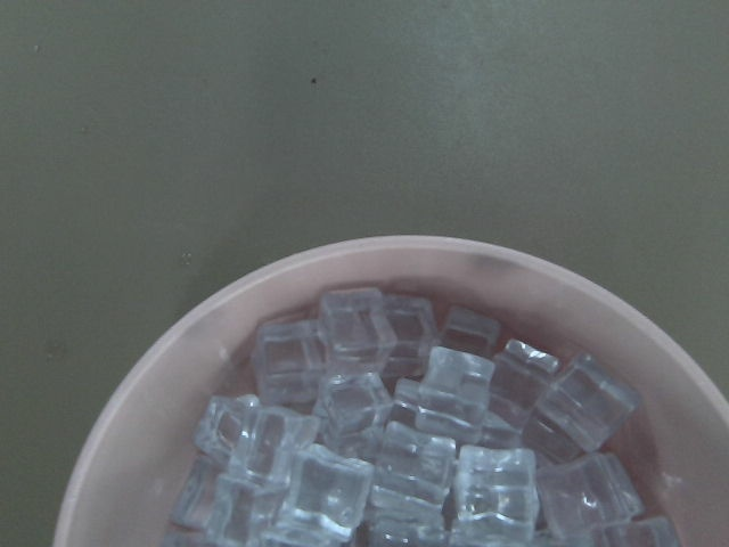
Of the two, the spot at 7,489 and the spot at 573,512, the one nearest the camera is the spot at 573,512.
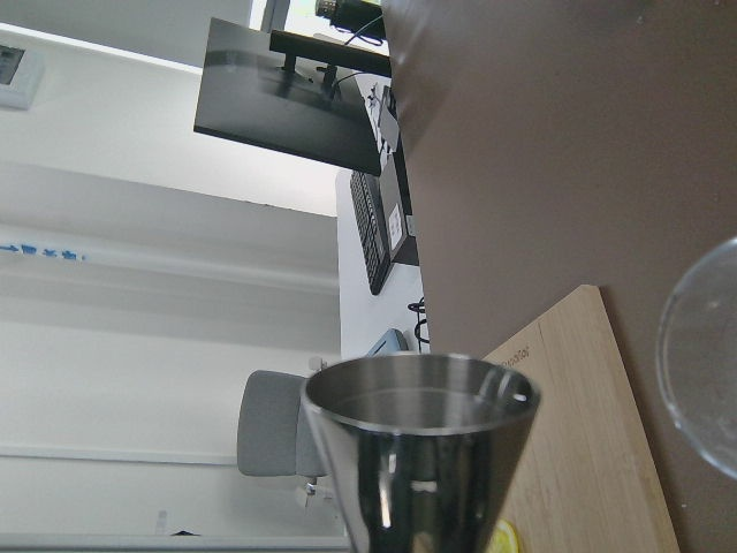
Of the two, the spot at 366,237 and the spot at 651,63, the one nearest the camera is the spot at 651,63.
